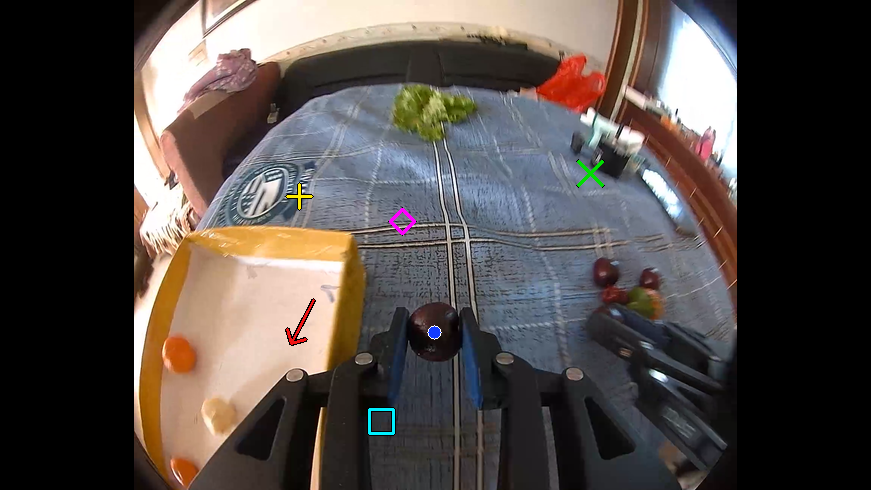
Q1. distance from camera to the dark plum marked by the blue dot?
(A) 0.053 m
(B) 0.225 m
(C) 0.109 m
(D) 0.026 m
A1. C

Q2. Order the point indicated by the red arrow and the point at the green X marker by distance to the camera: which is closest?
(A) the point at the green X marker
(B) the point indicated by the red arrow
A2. B

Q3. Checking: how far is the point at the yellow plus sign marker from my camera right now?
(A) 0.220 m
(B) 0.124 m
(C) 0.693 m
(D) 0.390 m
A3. A

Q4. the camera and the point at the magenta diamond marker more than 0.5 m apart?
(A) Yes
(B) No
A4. B

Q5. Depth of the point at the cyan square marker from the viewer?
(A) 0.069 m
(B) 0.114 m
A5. B

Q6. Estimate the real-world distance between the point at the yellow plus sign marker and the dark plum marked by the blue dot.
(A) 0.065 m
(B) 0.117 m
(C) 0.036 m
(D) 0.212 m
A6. D

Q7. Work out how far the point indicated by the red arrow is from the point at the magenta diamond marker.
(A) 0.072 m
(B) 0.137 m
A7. B

